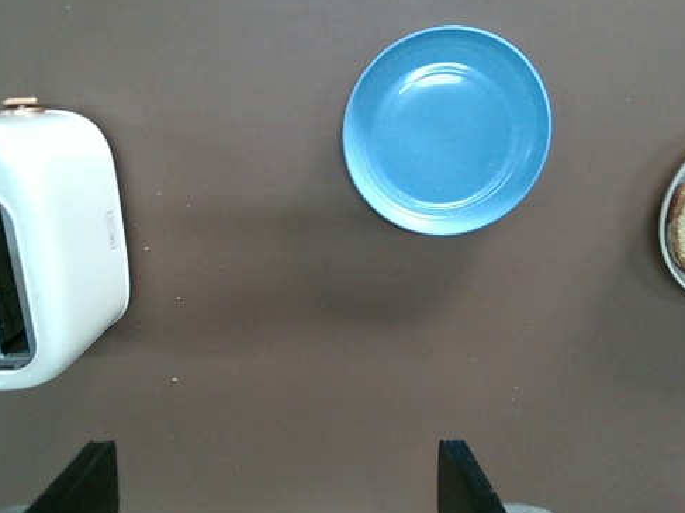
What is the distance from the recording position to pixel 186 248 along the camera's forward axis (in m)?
0.58

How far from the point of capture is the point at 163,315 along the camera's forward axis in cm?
59.8

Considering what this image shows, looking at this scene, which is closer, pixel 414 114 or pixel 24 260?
pixel 24 260

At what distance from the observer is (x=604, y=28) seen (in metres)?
0.53

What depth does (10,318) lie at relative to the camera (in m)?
0.45

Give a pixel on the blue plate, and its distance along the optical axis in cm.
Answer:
[447, 128], 54.3 cm

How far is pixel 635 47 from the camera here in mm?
530

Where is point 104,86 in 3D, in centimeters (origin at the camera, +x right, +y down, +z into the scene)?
(-23.7, -16.9, 52.6)

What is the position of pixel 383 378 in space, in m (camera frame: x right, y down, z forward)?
(0.046, 0.140, 0.628)

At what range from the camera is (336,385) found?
62.9 centimetres

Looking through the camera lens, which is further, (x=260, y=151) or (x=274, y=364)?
(x=274, y=364)

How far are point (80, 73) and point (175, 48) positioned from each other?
99 millimetres

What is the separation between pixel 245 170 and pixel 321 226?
0.322 ft

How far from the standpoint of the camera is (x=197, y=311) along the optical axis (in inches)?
23.54

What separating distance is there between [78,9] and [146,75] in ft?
0.29

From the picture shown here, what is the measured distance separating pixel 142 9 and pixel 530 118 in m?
0.39

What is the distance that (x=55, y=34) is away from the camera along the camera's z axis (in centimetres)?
51.1

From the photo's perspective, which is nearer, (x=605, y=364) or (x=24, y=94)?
(x=24, y=94)
